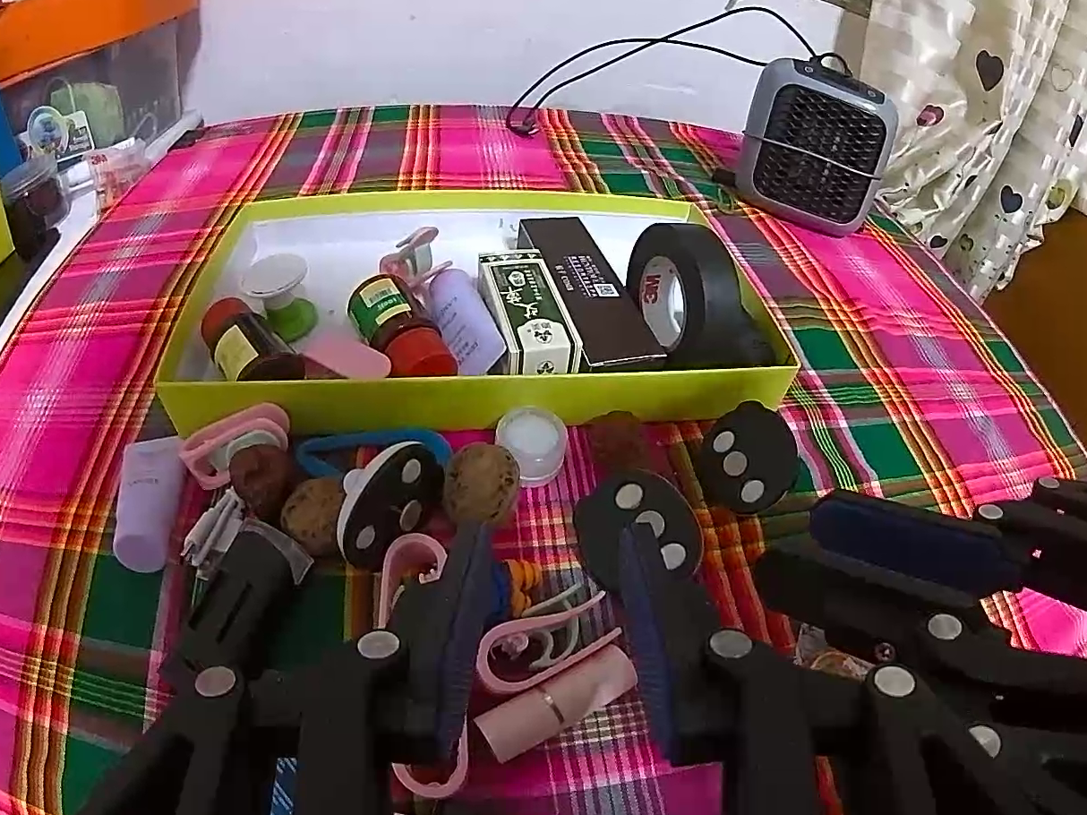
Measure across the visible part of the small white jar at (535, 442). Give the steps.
Real size ~ 3.0 cm
Endpoints: (514, 408), (556, 475)
Size in the image = sqrt((556 - 514)**2 + (475 - 408)**2) = 79 px
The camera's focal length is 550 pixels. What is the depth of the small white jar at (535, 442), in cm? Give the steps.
Depth = focal length * real size / size in the image = 550 * 3.0 / 79 = 20.9 cm
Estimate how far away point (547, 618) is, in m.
0.159
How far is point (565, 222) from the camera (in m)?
0.298
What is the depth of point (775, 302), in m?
0.325
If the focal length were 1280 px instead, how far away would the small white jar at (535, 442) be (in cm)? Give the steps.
Depth = focal length * real size / size in the image = 1280 * 3.0 / 79 = 48.6 cm
